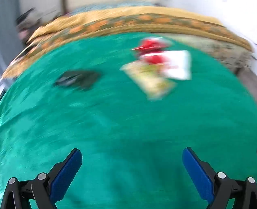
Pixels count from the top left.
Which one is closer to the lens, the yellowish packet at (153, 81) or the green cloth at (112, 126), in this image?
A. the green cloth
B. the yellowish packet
A
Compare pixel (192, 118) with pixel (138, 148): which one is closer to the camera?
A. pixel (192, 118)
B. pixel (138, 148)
B
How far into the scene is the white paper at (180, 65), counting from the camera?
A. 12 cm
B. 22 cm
B
